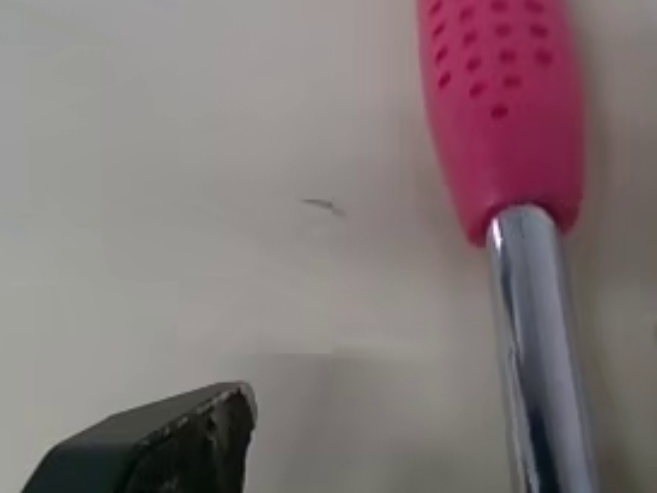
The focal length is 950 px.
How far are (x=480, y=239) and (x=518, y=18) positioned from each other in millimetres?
31

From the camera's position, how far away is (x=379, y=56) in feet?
0.465

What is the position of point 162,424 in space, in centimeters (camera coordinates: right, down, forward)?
(-1.4, 1.5, 8.3)

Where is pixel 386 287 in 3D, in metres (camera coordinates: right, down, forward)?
(0.008, 0.005, 0.121)

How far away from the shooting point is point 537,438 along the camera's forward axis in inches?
3.98

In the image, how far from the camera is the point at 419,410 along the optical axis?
11.1cm

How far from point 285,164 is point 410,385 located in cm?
3.9

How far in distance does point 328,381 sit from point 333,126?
3.9 centimetres

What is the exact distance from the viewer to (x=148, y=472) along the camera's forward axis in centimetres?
7.6

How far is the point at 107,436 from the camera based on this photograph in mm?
81

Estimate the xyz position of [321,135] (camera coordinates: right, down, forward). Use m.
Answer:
(0.000, -0.015, 0.136)

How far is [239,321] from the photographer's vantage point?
12.4 centimetres

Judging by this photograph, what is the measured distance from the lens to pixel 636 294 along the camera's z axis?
113 mm

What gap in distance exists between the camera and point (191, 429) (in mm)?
87

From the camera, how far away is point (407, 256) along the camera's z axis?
0.402 ft
